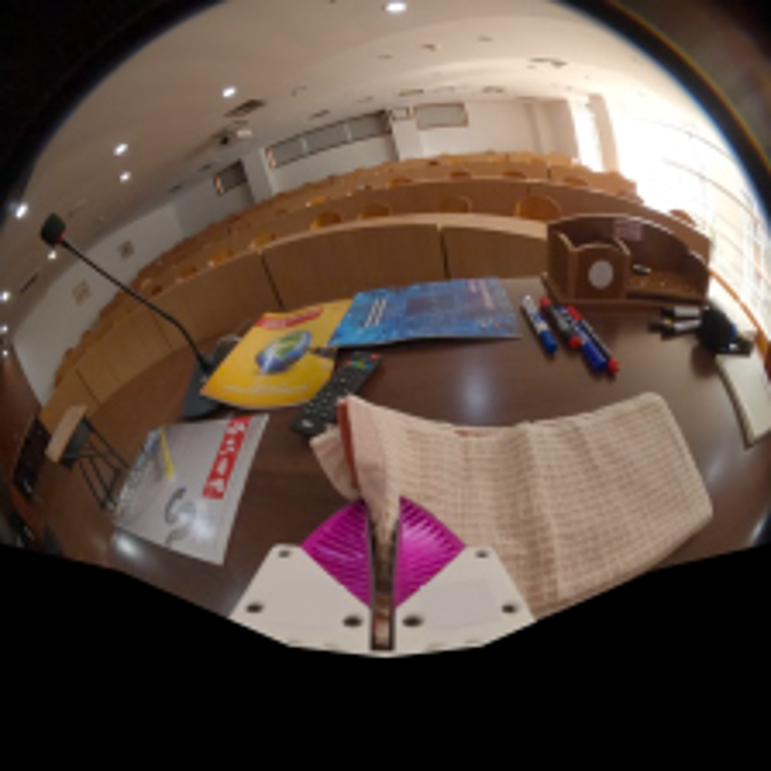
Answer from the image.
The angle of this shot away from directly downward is 49 degrees.
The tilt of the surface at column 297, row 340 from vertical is 88 degrees.
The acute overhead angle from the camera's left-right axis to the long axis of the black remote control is 62 degrees.
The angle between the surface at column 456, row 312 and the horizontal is 2 degrees.
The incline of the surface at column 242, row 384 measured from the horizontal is 26 degrees.
